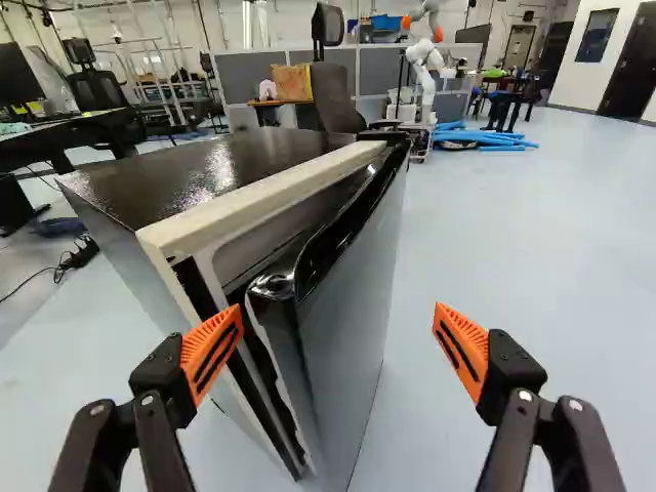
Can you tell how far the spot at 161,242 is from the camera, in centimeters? 20
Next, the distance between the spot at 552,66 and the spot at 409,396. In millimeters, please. 10082
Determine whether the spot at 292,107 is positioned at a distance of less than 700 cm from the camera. yep
